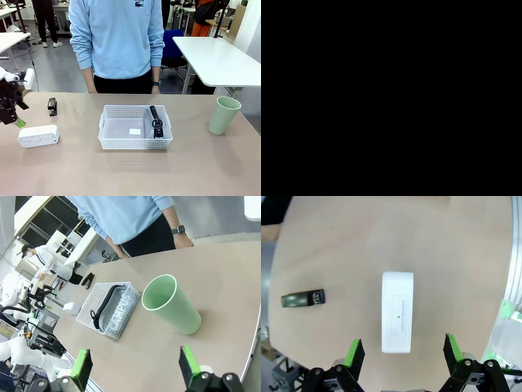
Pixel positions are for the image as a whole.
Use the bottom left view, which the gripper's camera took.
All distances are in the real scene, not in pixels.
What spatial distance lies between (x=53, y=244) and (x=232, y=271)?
4781 mm

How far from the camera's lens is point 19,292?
0.819 m

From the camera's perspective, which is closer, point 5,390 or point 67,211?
point 5,390

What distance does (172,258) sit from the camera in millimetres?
623

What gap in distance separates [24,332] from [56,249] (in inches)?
108.31

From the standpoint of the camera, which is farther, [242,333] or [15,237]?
[15,237]

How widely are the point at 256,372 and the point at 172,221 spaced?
103.1 centimetres

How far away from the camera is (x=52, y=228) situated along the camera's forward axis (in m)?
5.152

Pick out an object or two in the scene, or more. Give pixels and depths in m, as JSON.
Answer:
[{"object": "cup", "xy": [173, 305], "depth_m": 0.312}, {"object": "basket", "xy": [116, 314], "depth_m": 0.572}]

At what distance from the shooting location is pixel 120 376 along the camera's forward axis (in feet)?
1.613

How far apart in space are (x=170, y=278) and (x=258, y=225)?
1.714 meters

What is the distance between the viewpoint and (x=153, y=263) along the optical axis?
69.3 cm

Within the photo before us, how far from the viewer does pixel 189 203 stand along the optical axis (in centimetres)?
246.7

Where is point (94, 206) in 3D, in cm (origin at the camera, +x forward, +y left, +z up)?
(71.2, 16.8, 41.0)

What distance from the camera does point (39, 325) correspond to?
6.979 ft

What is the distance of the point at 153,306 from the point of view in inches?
14.91

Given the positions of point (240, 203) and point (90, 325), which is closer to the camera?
point (90, 325)

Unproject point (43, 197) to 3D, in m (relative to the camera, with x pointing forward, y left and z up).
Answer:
(4.647, 2.960, 3.351)
